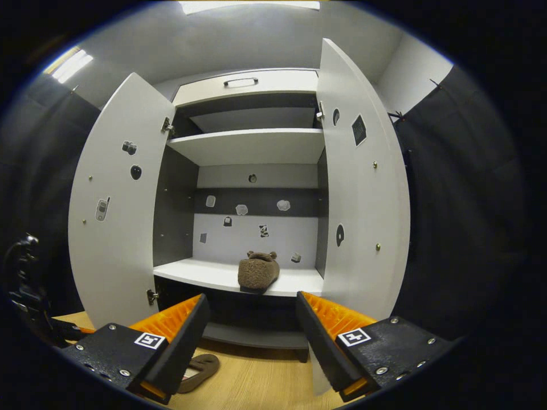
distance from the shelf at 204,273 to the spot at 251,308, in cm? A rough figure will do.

around 28 cm

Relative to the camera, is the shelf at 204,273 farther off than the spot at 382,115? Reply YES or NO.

YES

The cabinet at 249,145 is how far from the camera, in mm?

around 582 mm

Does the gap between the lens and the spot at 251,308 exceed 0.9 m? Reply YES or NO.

NO

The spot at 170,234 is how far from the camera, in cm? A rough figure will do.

around 55 cm

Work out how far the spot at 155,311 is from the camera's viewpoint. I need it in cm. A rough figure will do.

around 38 cm

